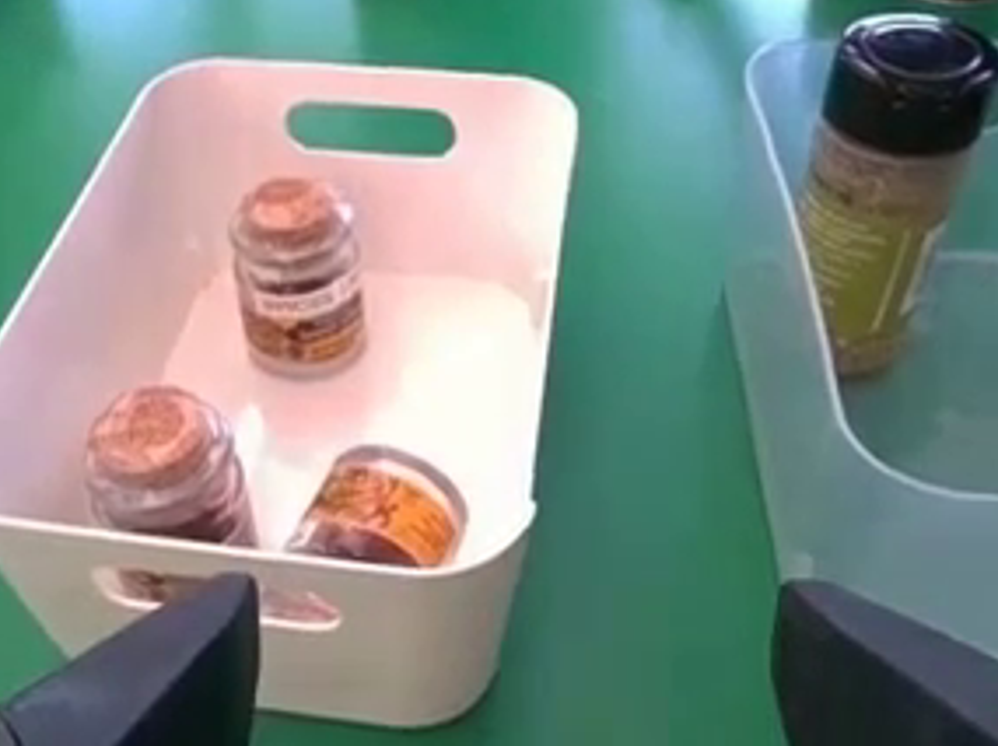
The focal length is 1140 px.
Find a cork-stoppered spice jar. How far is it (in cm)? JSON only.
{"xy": [166, 485], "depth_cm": 28.0}
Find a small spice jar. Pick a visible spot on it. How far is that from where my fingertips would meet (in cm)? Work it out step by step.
Where the fingertips would meet: pixel (504, 640), depth ≈ 11.0 cm
Small spice jar: pixel (299, 288), depth ≈ 35.4 cm
Forward = object depth − fingertip depth = 35.4 − 11.0 = 24.4 cm
Right of the fingertips ≈ -4.1 cm
Down from the fingertips ≈ -6.7 cm
Distance = √(forward² + right² + down²) = √(24.4² + (-4.1)² + (-6.7)²) = 25.6 cm
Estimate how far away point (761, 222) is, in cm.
34.5
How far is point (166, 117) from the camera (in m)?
0.37
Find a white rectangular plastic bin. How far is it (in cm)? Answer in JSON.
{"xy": [120, 323], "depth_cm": 34.6}
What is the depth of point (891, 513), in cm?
25.7
